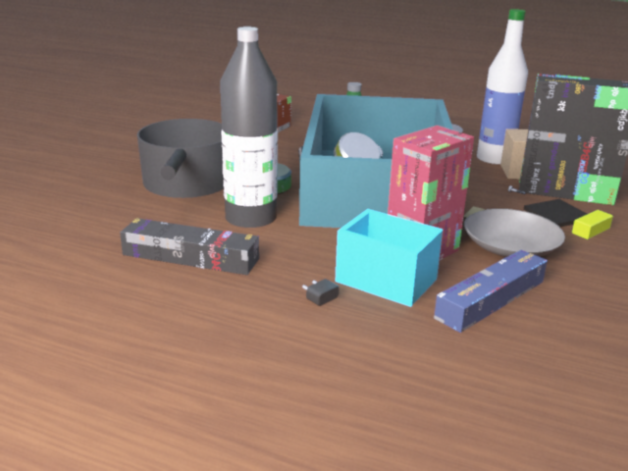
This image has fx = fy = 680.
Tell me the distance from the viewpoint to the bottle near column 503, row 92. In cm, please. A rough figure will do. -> Its depth is about 136 cm.
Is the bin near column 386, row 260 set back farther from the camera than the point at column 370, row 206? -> No.
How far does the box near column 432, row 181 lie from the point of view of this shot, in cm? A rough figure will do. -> It's about 95 cm away.
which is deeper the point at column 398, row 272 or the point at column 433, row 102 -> Probably the point at column 433, row 102.
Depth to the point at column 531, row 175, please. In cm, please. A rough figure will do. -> Around 127 cm.
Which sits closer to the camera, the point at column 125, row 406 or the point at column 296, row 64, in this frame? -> The point at column 125, row 406 is the nearer one.
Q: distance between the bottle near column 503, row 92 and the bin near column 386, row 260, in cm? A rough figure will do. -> The distance is about 61 cm.
